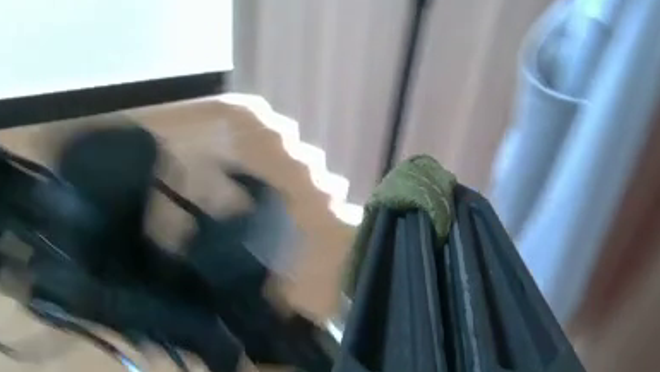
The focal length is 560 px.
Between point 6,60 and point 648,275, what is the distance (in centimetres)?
173.5

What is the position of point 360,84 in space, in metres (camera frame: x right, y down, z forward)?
(0.065, -0.197, 1.121)

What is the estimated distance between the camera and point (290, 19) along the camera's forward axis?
1.26 m

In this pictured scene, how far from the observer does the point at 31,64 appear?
5.735 feet

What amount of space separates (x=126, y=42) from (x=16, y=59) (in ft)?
0.98

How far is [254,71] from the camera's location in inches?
58.21

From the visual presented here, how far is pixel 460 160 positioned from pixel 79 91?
1349mm

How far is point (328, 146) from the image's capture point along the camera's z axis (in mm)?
1288

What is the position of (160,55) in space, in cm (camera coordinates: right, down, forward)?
(-53.4, -41.4, 190.3)

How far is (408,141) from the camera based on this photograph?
3.526 ft

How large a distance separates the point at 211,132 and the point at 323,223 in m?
0.56

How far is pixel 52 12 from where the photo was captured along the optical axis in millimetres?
1698

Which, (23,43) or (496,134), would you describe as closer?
(496,134)

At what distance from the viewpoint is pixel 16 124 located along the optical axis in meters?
1.81

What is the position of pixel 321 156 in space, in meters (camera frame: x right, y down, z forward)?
(-0.014, -0.066, 1.331)

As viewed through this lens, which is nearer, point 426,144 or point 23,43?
point 426,144

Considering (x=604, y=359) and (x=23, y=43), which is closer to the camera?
(x=604, y=359)

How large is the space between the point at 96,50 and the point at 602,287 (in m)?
1.60

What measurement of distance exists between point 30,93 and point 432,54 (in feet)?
4.41

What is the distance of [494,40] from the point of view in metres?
0.84

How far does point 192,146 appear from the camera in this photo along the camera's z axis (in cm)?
172.1
